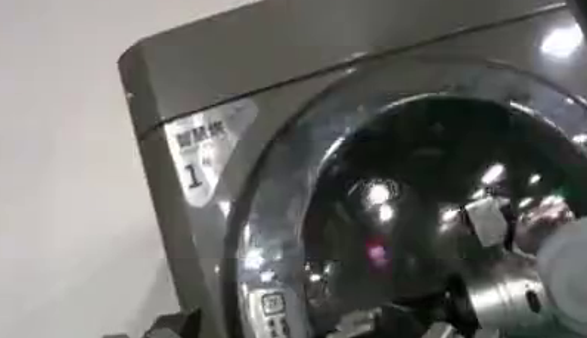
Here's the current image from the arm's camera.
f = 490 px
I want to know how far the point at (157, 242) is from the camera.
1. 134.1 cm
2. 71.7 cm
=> 1.
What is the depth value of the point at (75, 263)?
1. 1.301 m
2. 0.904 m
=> 1.
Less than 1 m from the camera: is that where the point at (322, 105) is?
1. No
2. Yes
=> 2.
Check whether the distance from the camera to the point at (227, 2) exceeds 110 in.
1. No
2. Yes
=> 1.
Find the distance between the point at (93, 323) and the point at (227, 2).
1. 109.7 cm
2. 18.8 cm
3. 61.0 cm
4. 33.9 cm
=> 1.
